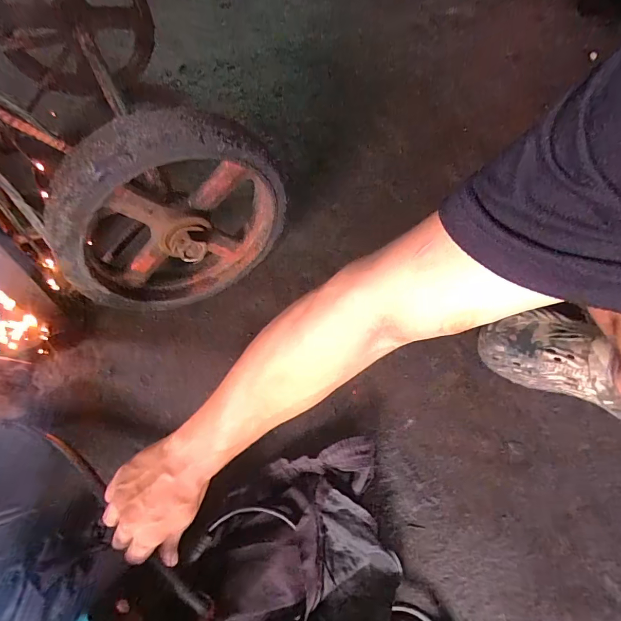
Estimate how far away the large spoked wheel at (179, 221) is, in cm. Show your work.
Edges: (43, 209), (286, 208)
Real size ≈ 30.9 cm
Size in the image = sqrt((286 - 43)^2 + (209 - 208)^2) = 243 px
Focal length ≈ 390 px
Depth = focal length * real size / size in the image = 390 * 30.9 / 243 = 49.6 cm
